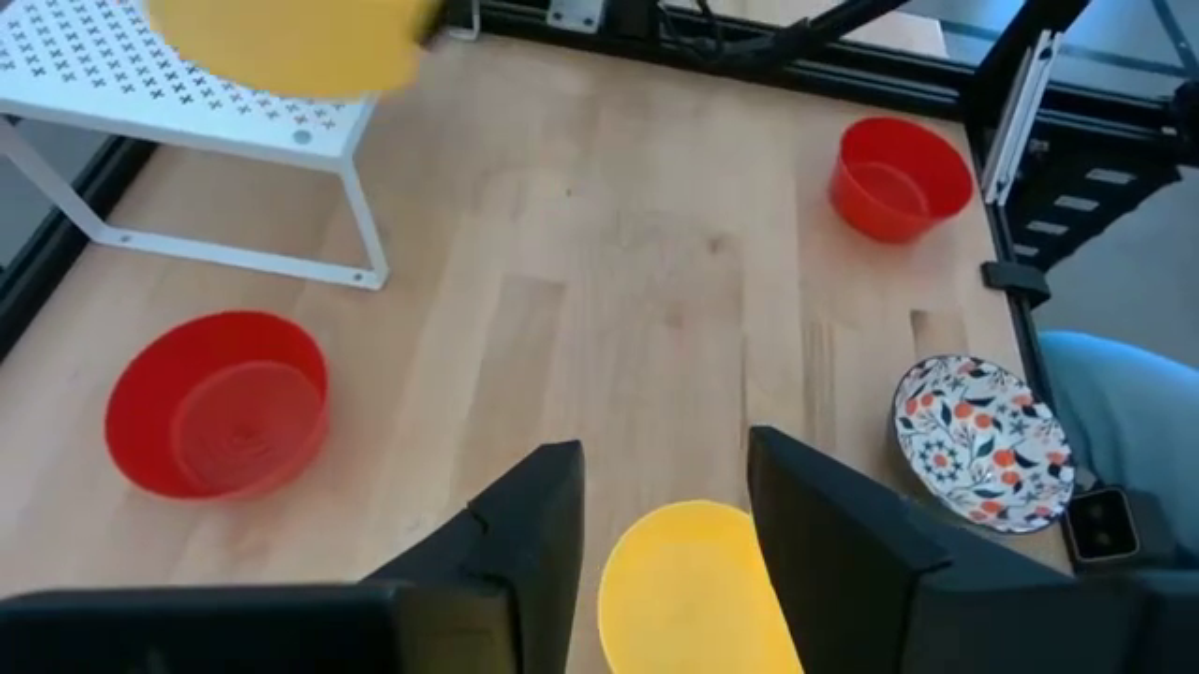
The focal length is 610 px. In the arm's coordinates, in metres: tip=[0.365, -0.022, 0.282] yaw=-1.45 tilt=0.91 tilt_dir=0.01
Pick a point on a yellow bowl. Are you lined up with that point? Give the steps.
Yellow bowl: at (694, 620)
Going straight down, the gripper lands at: (552, 635)
Offset right in the image ≈ 0.083 m
Offset up in the image ≈ 0.008 m
Image right, in the arm's axes = (cos(yaw), sin(yaw)) = (cos(-1.45), sin(-1.45)) = (0.121, -0.993)
Image up, in the arm's axes = (-sin(yaw), cos(yaw)) = (0.993, 0.121)
Move = offset right × image right + offset up × image up = 0.083 × (0.121, -0.993) + 0.008 × (0.993, 0.121) = (0.018, -0.081) m
Target = tip + move = (0.365, -0.022) + (0.018, -0.081) = (0.383, -0.103) m
Distance to move = √(0.018² + (-0.081)²) = 0.083 m
Lined up (within 0.02 m)? 0.083 ≥ 0.02, so no
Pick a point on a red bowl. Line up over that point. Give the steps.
Red bowl: at (218, 409)
Going straight down, the gripper lands at: (552, 635)
Offset right in the image ≈ -0.220 m
Offset up in the image ≈ 0.127 m
Image right, in the arm's axes = (cos(yaw), sin(yaw)) = (cos(-1.45), sin(-1.45)) = (0.121, -0.993)
Image up, in the arm's axes = (-sin(yaw), cos(yaw)) = (0.993, 0.121)
Move = offset right × image right + offset up × image up = -0.220 × (0.121, -0.993) + 0.127 × (0.993, 0.121) = (0.099, 0.234) m
Target = tip + move = (0.365, -0.022) + (0.099, 0.234) = (0.464, 0.212) m
Distance to move = √(0.099² + 0.234²) = 0.254 m
Lined up already (within 0.02 m)? 0.254 ≥ 0.02, so no
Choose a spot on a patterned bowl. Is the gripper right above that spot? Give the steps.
Patterned bowl: at (980, 437)
Going straight down, the gripper lands at: (552, 635)
Offset right in the image ≈ 0.293 m
Offset up in the image ≈ 0.127 m
Image right, in the arm's axes = (cos(yaw), sin(yaw)) = (cos(-1.45), sin(-1.45)) = (0.121, -0.993)
Image up, in the arm's axes = (-sin(yaw), cos(yaw)) = (0.993, 0.121)
Move = offset right × image right + offset up × image up = 0.293 × (0.121, -0.993) + 0.127 × (0.993, 0.121) = (0.162, -0.276) m
Target = tip + move = (0.365, -0.022) + (0.162, -0.276) = (0.527, -0.298) m
Distance to move = √(0.162² + (-0.276)²) = 0.320 m
Lined up (within 0.02 m)? 0.320 ≥ 0.02, so no
